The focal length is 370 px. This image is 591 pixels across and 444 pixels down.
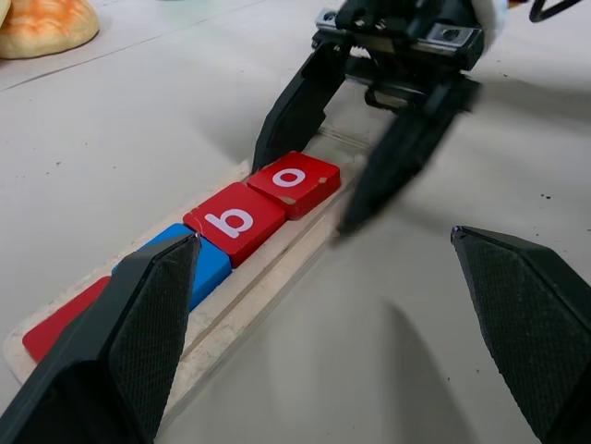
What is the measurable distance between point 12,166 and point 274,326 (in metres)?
0.170

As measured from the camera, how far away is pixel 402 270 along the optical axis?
0.463 feet

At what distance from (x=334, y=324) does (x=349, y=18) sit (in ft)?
0.402

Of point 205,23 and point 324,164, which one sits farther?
point 205,23

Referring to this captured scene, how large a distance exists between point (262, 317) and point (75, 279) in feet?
0.245

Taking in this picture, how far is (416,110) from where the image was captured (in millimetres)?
143

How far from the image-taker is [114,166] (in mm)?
188

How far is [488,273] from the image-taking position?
0.085m

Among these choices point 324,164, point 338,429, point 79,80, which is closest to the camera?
point 338,429

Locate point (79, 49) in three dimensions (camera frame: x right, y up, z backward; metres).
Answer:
(-0.185, 0.148, -0.304)

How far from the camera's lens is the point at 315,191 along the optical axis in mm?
161

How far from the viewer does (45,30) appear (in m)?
0.284

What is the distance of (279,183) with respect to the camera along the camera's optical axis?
0.162 metres

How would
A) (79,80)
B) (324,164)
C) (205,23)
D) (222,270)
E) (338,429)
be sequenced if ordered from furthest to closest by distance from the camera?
(205,23)
(79,80)
(324,164)
(222,270)
(338,429)

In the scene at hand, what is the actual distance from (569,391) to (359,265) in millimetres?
86

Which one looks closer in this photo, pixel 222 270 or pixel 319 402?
pixel 319 402

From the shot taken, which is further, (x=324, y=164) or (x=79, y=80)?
(x=79, y=80)

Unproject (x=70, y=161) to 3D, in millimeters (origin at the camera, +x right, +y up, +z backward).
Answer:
(-121, 33, -192)

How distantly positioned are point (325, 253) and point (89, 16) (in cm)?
31.9

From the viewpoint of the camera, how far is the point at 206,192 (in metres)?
0.171

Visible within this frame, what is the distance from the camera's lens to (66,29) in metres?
0.292

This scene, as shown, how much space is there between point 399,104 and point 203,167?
0.333ft

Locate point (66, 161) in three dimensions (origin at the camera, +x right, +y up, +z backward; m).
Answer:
(-0.124, 0.033, -0.192)
